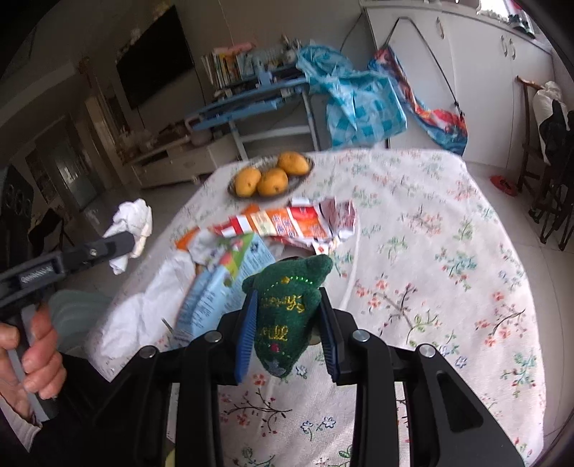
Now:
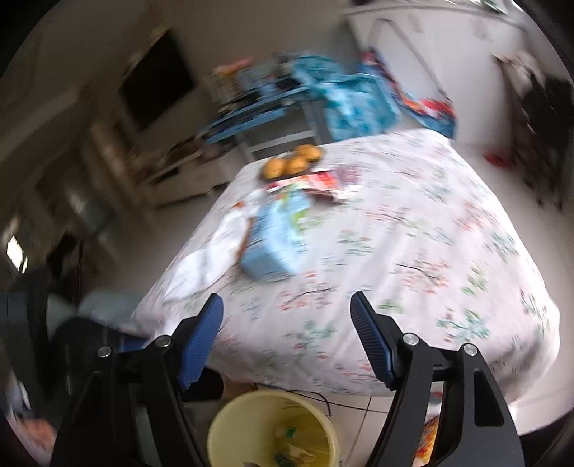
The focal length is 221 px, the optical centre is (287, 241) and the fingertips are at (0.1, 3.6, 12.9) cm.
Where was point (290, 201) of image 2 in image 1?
[245, 259]
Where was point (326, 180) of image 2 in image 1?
[305, 220]
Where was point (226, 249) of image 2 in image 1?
[165, 305]
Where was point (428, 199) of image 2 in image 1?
[446, 275]
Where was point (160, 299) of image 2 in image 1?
[100, 347]
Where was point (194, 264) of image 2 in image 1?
[130, 315]
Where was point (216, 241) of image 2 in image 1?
[153, 294]
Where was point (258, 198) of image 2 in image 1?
[207, 242]
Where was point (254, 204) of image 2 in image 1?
[203, 249]
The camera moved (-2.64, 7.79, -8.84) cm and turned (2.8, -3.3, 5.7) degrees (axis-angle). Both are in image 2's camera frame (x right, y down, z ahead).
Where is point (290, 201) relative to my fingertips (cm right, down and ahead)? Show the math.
Match in image 1: (245, 259)
Lens distortion: small
With the camera's turn undone = (245, 259) rotated by (-2.8, 3.3, -5.7) degrees = (260, 273)
Shift in y = 273 - 201 = 72 px
Pixels from centre = 273 - 241 = 32 px
Depth = (focal length * move down - pixels from centre * move ahead) / shift = (221 * 7.79 - 32 * (-8.84)) / 72 = (1721.59 - (-282.88)) / 72 = 2004.47 / 72 = 27.8 cm
Right of the camera = (x - centre x) * depth / focal length = (290 - 287) * 27.8 / 221 = 0.4 cm
Down from the camera = (y - centre y) * depth / focal length = (201 - 241) * 27.8 / 221 = -5.0 cm
From the fingertips = (right, down, depth) - fingertips = (0.4, -5.0, 27.8) - (0.1, 3.6, 12.9) = (0.3, -8.6, 14.9) cm
Is that point where the fingertips would close? no
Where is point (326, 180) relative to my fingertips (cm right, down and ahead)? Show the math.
Match in image 1: (305, 220)
Lens distortion: small
With the camera's turn undone = (305, 220) rotated by (-2.8, 3.3, -5.7) degrees = (316, 228)
Shift in y = 228 - 180 = 48 px
Pixels from centre = 228 - 241 = -13 px
Depth = (focal length * move down - pixels from centre * move ahead) / shift = (221 * 7.79 - (-13) * (-8.84)) / 48 = (1721.59 - 114.92) / 48 = 1606.67 / 48 = 33.5 cm
Right of the camera: about 6.1 cm
Down from the camera: about -9.6 cm
From the fingertips = (right, down, depth) - fingertips = (6.1, -9.6, 33.5) - (0.1, 3.6, 12.9) = (6.0, -13.2, 20.6) cm
Is that point where the fingertips would close? no
